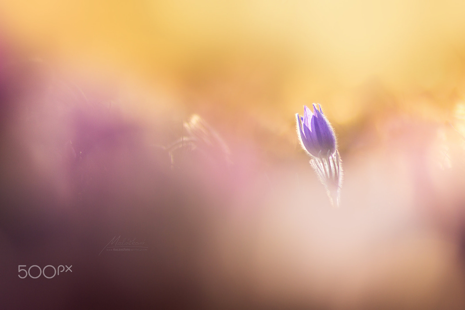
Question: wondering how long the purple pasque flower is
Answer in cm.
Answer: 3.8cm

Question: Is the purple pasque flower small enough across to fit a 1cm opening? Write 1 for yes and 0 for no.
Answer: 0

